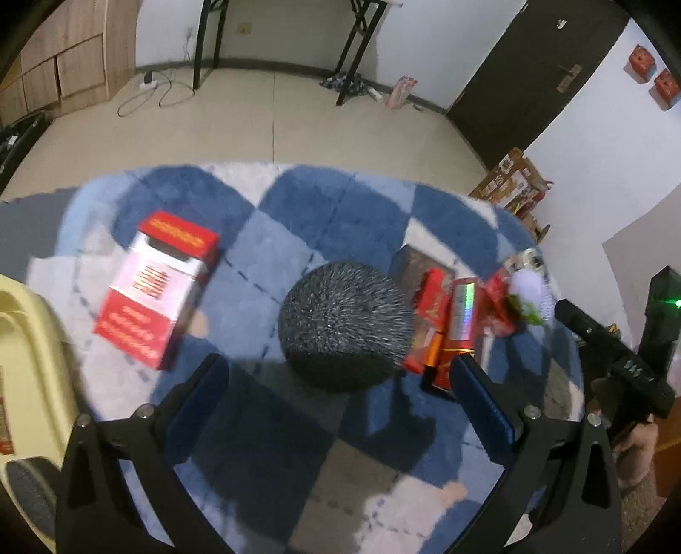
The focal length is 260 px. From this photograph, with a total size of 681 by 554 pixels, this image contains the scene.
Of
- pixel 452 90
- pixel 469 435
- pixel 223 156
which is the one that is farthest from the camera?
pixel 452 90

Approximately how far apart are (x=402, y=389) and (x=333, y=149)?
1124 millimetres

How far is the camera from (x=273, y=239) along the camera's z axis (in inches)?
7.54

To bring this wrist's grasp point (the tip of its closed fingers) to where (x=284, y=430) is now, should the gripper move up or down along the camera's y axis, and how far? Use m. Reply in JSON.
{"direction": "down", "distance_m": 0.060}

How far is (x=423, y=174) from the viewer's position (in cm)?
124.4

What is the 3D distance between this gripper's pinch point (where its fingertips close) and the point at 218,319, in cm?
8.2

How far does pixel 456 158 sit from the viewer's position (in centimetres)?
149.1

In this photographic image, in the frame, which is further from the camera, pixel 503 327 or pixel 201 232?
pixel 503 327

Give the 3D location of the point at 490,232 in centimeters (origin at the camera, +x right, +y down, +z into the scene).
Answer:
(19.7, -6.4, 28.3)

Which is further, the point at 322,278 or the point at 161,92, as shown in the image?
the point at 161,92

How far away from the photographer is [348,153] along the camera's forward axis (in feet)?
3.594

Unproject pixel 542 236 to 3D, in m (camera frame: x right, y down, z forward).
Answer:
(1.130, -0.257, 1.075)

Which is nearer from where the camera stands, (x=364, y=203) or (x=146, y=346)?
(x=146, y=346)

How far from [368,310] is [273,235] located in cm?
10.3

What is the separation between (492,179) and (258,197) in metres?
1.381

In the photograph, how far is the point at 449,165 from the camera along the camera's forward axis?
1403 millimetres

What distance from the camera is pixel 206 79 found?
1.038 m

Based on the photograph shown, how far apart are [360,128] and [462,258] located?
1288mm

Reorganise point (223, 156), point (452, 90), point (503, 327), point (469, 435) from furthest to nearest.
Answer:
point (452, 90) → point (223, 156) → point (503, 327) → point (469, 435)

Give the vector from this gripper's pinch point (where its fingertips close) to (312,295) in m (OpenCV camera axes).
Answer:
(-0.011, -0.029, 0.001)

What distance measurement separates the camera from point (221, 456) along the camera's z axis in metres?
0.129

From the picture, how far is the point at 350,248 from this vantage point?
0.210 m

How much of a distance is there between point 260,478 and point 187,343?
10.2cm

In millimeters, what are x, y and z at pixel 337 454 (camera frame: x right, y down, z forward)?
(2, 118, 152)

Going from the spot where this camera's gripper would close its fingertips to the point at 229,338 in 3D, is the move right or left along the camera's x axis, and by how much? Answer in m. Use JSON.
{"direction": "left", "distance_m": 0.069}

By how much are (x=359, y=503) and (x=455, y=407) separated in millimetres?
113

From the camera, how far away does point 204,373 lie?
8.3 centimetres
